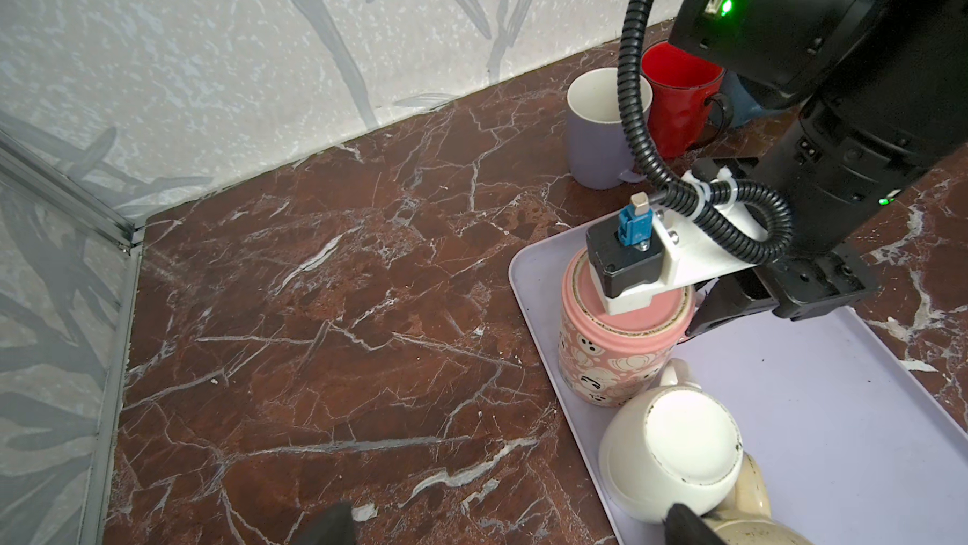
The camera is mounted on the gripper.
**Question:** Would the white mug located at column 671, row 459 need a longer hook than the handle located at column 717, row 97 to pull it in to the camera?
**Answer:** no

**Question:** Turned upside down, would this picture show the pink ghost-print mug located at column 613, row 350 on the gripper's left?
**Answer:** yes

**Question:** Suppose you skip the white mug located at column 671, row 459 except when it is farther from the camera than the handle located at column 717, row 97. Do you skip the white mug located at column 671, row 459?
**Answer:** yes

